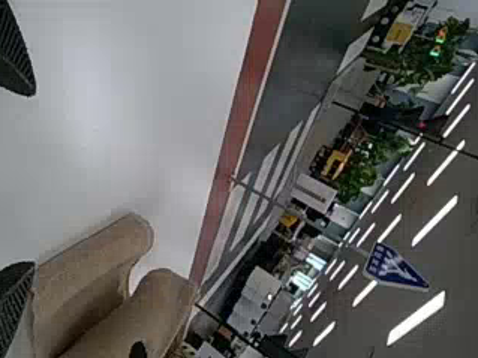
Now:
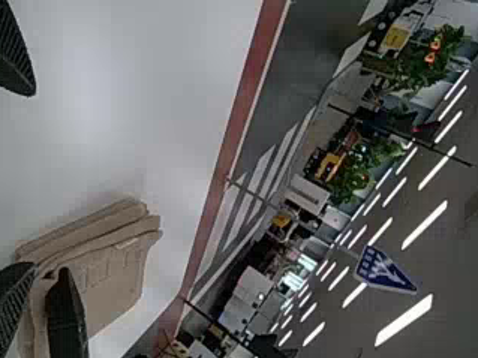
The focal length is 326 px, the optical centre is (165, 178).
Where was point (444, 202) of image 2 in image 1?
[454, 198]
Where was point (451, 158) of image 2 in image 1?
[461, 152]
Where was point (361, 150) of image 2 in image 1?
[368, 147]
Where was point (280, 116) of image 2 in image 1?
[285, 114]
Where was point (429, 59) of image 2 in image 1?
[434, 52]
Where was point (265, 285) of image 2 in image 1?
[274, 285]
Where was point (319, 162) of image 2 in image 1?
[325, 160]
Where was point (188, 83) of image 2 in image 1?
[185, 74]
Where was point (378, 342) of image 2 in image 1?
[390, 340]
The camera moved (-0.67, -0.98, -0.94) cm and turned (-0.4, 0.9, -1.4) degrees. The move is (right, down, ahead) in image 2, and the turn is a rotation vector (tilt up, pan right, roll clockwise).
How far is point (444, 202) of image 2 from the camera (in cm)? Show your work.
In image 1: (454, 198)
Lens distortion: small
Without the rotation = (454, 198) rotated by (0.4, -0.9, 1.4) degrees = (444, 202)
Disparity in x = 444 − 444 = 0 px, too small to triangulate
Depth ≈ 497.1 cm
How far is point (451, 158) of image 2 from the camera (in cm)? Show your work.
In image 1: (461, 152)
Lens distortion: too large to triangulate
Depth ≈ 570.3 cm
